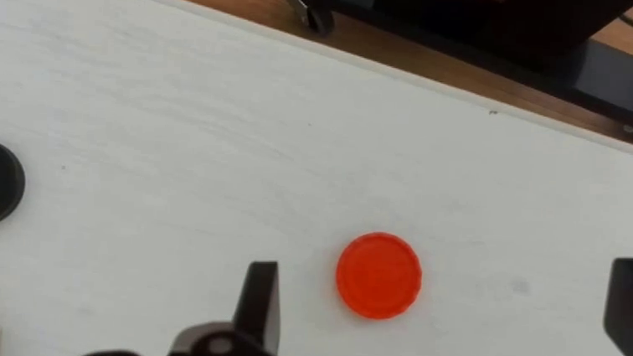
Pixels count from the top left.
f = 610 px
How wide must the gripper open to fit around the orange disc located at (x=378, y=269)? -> 3.2 cm
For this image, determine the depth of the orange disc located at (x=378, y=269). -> 22.7 cm
